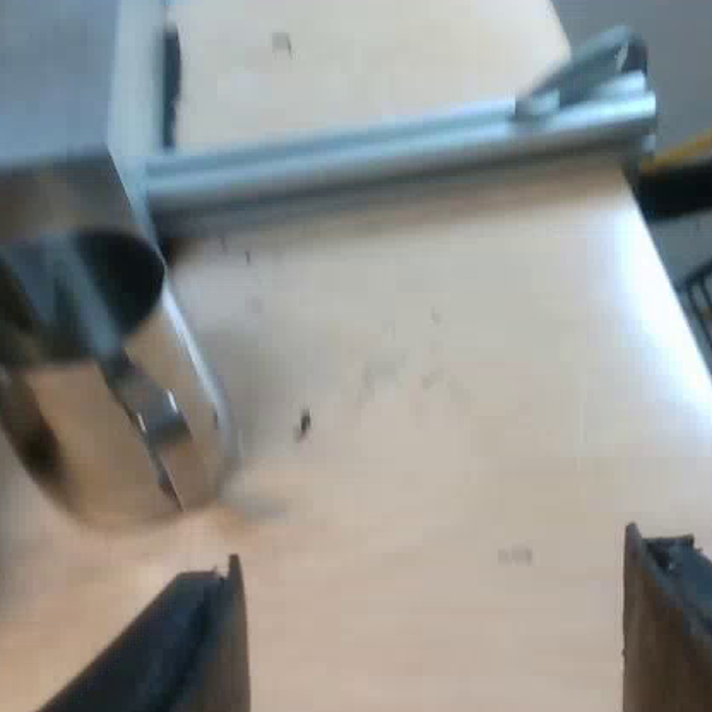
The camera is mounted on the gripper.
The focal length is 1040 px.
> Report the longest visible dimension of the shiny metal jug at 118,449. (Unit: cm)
Maybe 10.7 centimetres.
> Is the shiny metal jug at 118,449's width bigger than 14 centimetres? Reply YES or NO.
NO.
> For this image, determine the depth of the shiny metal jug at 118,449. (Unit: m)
About 0.360 metres.
